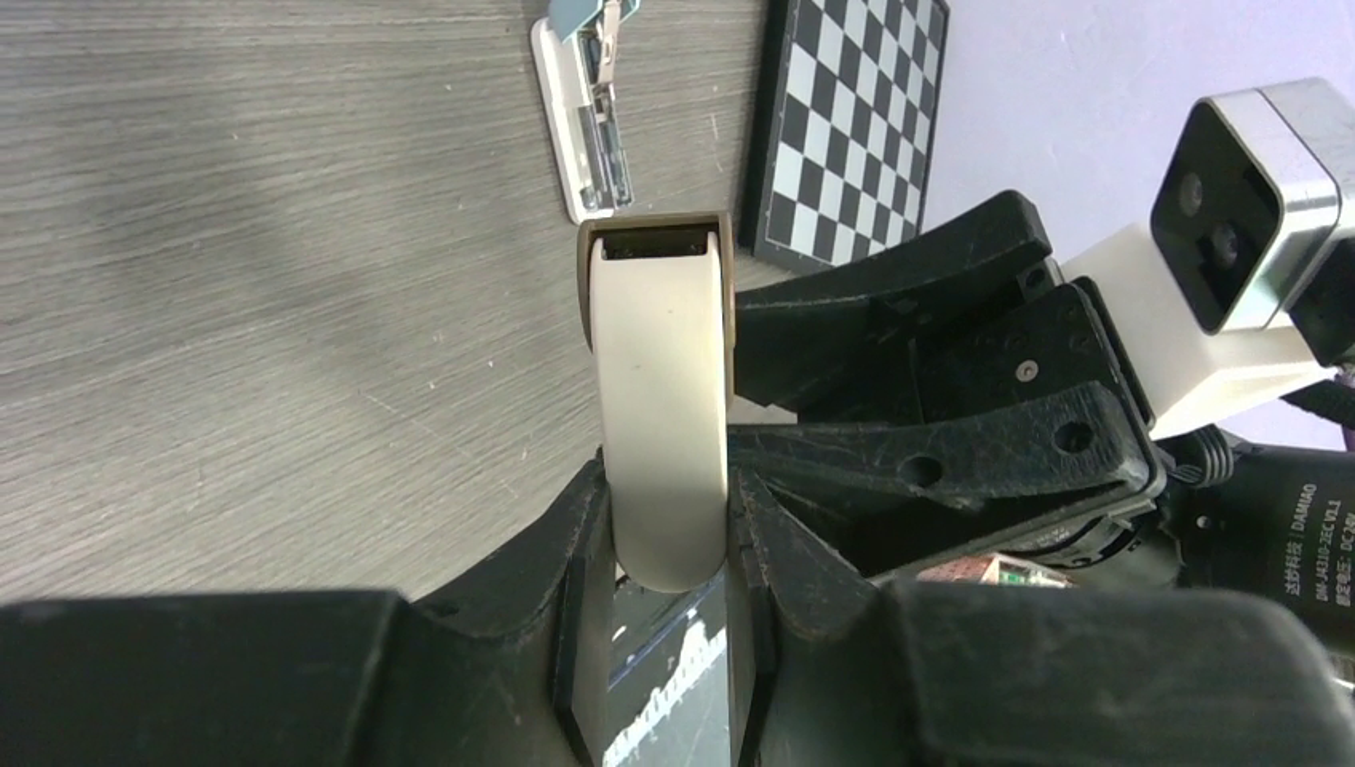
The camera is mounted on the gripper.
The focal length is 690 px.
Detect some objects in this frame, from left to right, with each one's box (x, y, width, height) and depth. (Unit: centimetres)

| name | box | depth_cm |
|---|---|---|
| white metal stapler | [530, 0, 111, 224] | 33.1 |
| black and white checkerboard | [740, 0, 209, 272] | 56.6 |

